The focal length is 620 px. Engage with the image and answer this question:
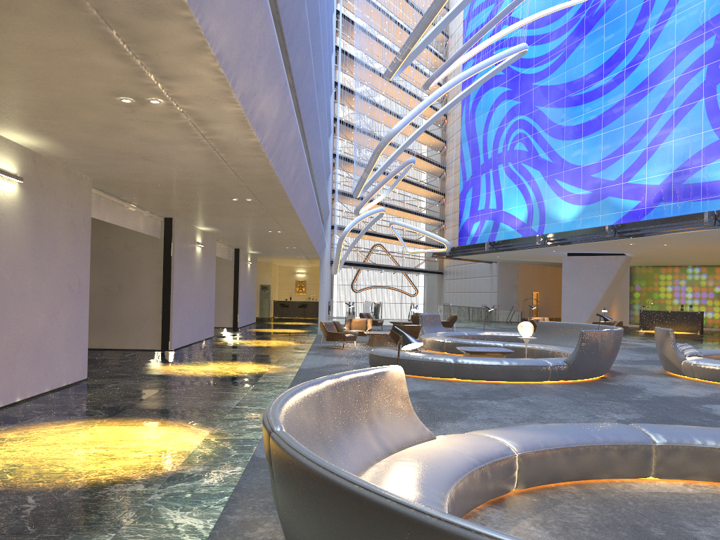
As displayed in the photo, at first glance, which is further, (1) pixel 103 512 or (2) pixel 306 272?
(2) pixel 306 272

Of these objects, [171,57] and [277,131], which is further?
[277,131]

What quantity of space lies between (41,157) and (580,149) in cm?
2712

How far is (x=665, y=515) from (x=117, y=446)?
4.91 m

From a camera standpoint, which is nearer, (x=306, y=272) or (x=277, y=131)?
(x=277, y=131)

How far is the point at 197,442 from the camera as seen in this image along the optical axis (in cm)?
641

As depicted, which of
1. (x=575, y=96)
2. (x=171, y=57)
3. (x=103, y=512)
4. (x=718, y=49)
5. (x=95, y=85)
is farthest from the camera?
(x=575, y=96)

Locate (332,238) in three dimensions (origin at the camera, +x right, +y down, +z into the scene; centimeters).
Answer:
(-231, -442, 5173)

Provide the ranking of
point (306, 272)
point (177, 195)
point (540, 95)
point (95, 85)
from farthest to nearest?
1. point (306, 272)
2. point (540, 95)
3. point (177, 195)
4. point (95, 85)

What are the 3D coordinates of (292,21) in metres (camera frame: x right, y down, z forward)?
(-1.17, -4.67, 10.78)

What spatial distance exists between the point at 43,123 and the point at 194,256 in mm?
11206

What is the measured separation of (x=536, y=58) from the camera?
34302 mm

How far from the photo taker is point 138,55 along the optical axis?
5.07 m

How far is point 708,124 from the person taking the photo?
23.7m

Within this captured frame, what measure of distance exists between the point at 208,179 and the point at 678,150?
2134 centimetres

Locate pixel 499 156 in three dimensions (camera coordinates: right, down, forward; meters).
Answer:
(8.43, -8.15, 37.65)

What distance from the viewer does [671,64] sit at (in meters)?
25.4

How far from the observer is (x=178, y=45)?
4834 millimetres

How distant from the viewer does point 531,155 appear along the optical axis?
34.5 meters

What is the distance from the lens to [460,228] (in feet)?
138

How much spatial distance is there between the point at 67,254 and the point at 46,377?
1.94m

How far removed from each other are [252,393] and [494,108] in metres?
33.0

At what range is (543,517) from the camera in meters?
4.40
